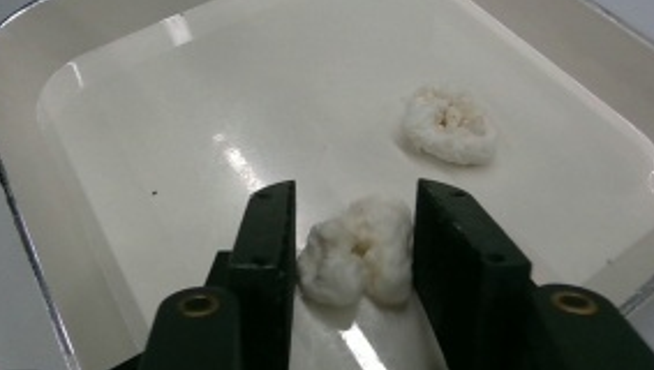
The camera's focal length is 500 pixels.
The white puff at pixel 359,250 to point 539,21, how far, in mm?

97 millimeters.

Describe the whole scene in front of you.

I'm looking down into a shallow, off-white tray with rounded corners and shiny reflections. Two fluffy white lumps are in view, one between my dark gripper fingers and the other farther away to the right. The rest of the tray is mostly empty, apart from a tiny dark speck on the left.

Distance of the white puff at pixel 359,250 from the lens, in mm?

95 millimeters.

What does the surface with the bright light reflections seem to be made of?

It seems to be made of smooth, glossy plastic.

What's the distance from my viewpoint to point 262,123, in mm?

135 millimeters.

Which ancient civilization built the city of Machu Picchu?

Machu Picchu was built by the Inca civilization in the 15th century.

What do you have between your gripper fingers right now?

A soft, white, fluffy lump.

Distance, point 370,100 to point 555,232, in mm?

58 millimeters.

